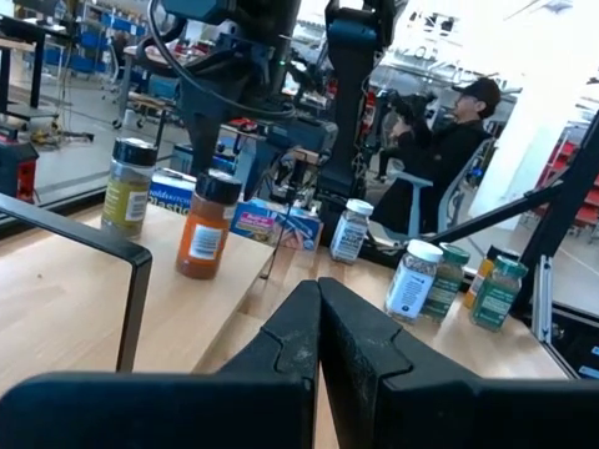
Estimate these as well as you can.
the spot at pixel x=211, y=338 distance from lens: 33 cm.
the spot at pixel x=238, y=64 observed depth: 33 cm.
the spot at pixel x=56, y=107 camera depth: 352 cm.
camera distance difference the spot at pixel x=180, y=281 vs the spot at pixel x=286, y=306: 31 cm.
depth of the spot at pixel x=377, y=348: 7 cm.
